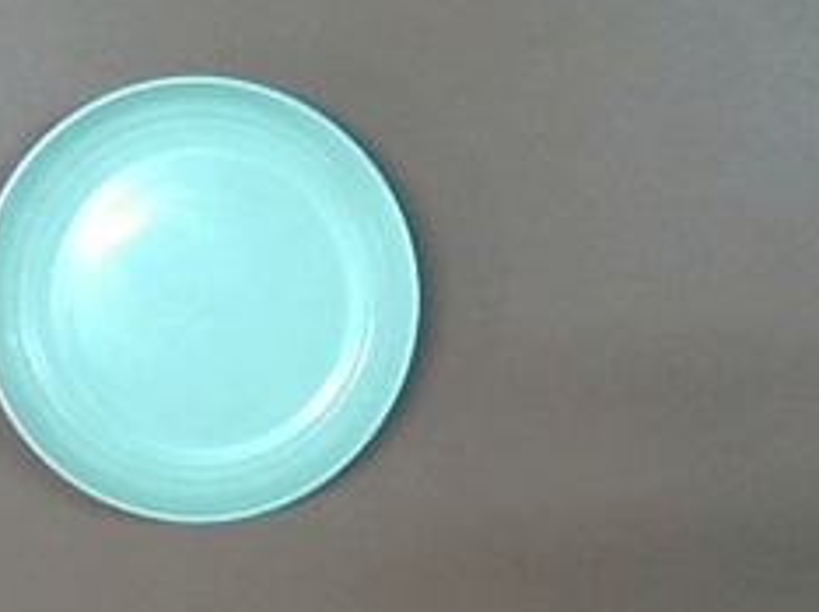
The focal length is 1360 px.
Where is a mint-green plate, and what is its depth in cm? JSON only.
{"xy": [194, 299], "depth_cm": 62.9}
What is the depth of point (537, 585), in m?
0.651
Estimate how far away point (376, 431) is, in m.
0.640
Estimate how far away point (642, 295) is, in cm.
62.9
